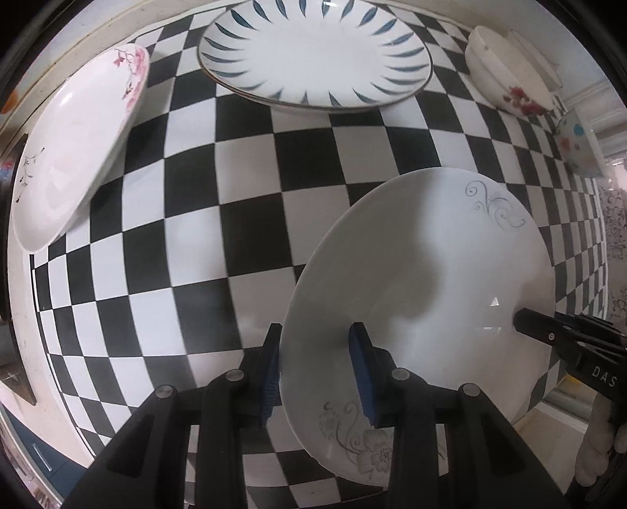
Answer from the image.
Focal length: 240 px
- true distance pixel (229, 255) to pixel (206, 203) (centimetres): 4.6
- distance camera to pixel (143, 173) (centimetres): 16.0
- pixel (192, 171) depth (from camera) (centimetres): 16.6
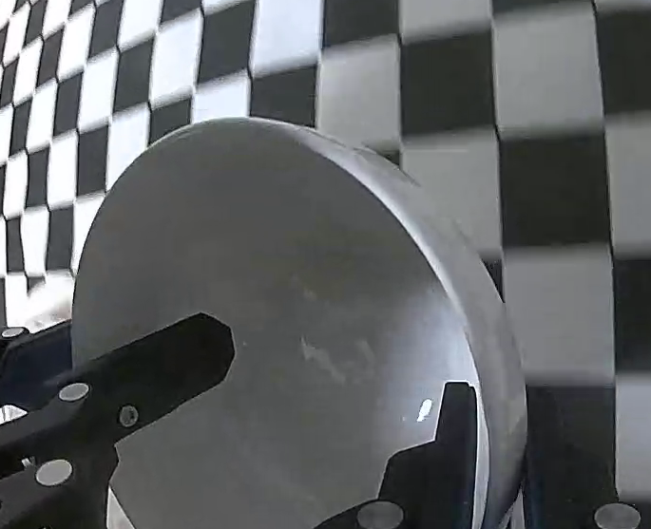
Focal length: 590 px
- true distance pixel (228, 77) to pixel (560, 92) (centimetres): 16.6
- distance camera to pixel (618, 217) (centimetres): 18.7
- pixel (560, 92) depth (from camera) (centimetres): 19.5
